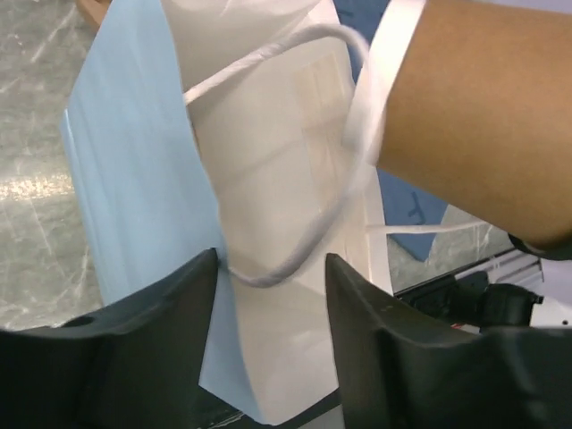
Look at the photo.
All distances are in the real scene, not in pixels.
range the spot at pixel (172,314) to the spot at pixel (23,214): 0.35 meters
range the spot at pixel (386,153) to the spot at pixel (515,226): 0.05 meters
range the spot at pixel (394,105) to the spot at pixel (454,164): 0.03 meters
